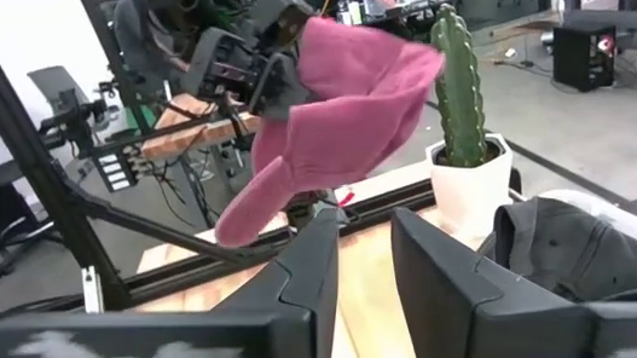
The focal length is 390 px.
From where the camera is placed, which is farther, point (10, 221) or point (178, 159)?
point (10, 221)

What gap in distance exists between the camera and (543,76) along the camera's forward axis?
3612 millimetres

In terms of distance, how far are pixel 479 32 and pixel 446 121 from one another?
541.0 cm

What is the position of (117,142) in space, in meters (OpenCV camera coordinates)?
(-0.877, -0.163, 1.741)

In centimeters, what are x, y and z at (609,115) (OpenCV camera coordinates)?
(206.0, -44.7, 264.6)

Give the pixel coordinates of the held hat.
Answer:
[342,110]

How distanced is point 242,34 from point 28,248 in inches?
141.62

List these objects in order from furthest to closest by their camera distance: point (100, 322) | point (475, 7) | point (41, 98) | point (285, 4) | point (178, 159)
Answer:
point (475, 7) → point (41, 98) → point (178, 159) → point (285, 4) → point (100, 322)

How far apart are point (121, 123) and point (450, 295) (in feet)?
6.412

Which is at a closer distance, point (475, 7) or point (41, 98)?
point (41, 98)

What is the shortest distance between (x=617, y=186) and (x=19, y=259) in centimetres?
394.8

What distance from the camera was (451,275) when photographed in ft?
0.227

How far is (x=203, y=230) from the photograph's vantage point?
1.905m

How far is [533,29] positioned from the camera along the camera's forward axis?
4.901 metres

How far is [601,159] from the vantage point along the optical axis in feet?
7.267

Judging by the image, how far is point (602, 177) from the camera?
206.9 centimetres

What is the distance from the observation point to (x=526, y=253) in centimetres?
44.2

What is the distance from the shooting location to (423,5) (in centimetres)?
447.1
